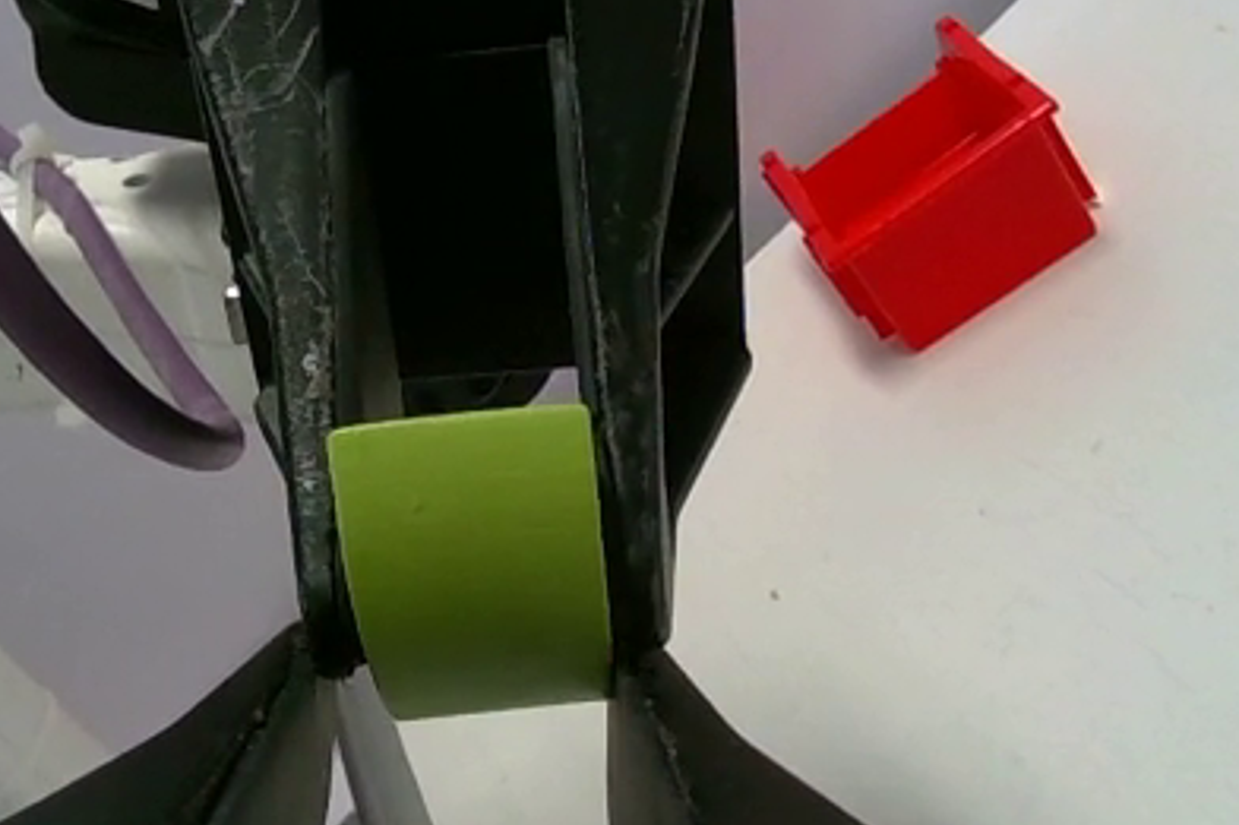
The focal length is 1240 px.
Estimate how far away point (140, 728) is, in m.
0.83
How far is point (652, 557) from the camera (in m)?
0.13
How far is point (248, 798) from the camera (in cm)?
9.5
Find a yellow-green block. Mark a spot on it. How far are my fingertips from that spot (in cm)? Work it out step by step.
Where the fingertips would meet: at (473, 656), depth ≈ 14.9 cm
Yellow-green block: at (466, 513), depth ≈ 11.8 cm
Forward = object depth - fingertip depth = 11.8 - 14.9 = -3.1 cm
Right of the fingertips ≈ 0.1 cm
Down from the fingertips ≈ -1.7 cm
Total distance = √(forward² + right² + down²) = √((-3.1)² + 0.1² + (-1.7)²) = 3.5 cm
